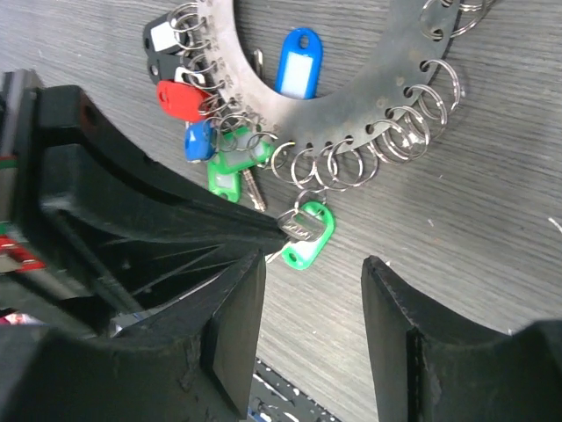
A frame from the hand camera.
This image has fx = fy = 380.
* **the blue key seen at x=198, y=135 left or right of hand:** Left
* **the red tag seen at x=180, y=97 left/right of gripper:** Left
* **the green tag seen at x=301, y=252 distance from fingertips:** 2.6 in
* **remaining stroke from the gripper tips to the blue key seen at x=198, y=135:** 3.9 in
* **fingertip approach distance the red tag seen at x=180, y=97:** 4.7 in
